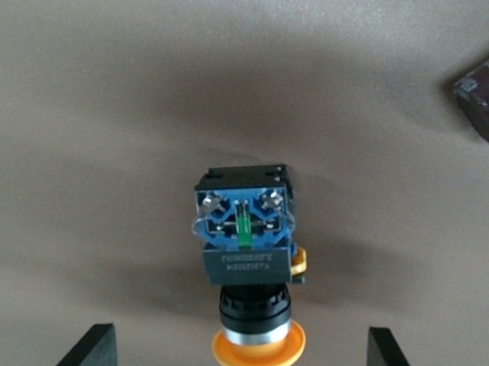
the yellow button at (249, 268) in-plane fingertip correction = right by 0.1 in and up by 1.1 in
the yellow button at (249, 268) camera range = 6.2 in
